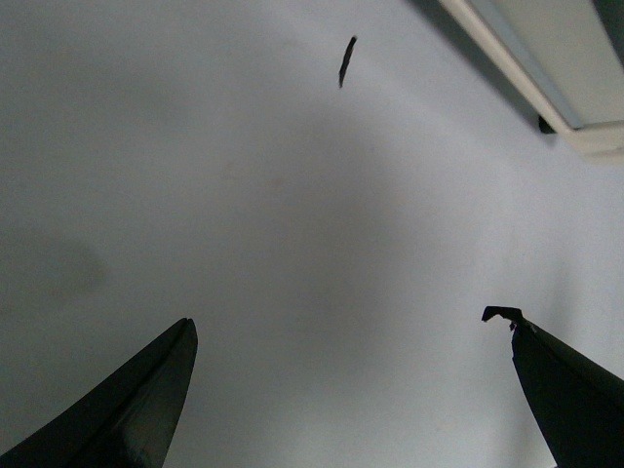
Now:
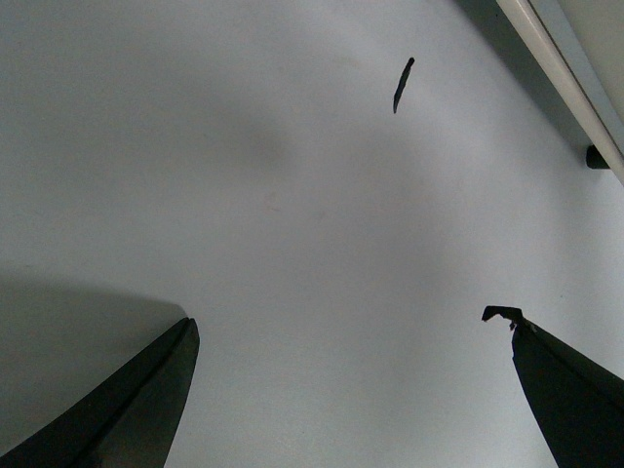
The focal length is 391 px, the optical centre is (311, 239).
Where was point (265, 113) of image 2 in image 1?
[216, 93]
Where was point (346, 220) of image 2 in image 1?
[302, 188]
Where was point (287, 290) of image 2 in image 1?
[250, 252]
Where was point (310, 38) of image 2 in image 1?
[253, 23]
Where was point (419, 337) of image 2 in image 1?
[384, 295]
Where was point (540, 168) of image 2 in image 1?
[492, 134]
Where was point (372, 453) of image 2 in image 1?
[347, 402]
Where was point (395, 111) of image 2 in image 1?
[341, 86]
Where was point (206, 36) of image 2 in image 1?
[154, 25]
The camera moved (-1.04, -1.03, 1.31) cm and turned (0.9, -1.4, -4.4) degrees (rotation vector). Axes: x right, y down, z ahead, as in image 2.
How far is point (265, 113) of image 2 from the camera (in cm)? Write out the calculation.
In image 1: (216, 93)
Lens distortion: small
Without the rotation = (216, 93) rotated by (-0.9, 1.4, 4.4) degrees = (238, 94)
Parallax in x = 238 − 265 = -27 px
Pixels from centre = 238 − 311 = -73 px
Depth = (focal length × move right − pixels from centre × move ahead) / parallax = (391 × (-1.04) − (-73) × 1.31) / (-27) = (-406.64 − (-95.63)) / (-27) = -311.01 / (-27) = 11.5 cm
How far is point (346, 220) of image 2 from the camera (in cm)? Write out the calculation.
In image 1: (302, 188)
Lens distortion: small
Without the rotation = (302, 188) rotated by (-0.9, 1.4, 4.4) degrees = (315, 194)
Parallax in x = 315 − 346 = -31 px
Pixels from centre = 315 − 311 = 4 px
Depth = (focal length × move right − pixels from centre × move ahead) / parallax = (391 × (-1.04) − 4 × 1.31) / (-31) = (-406.64 − 5.24) / (-31) = -411.88 / (-31) = 13.3 cm
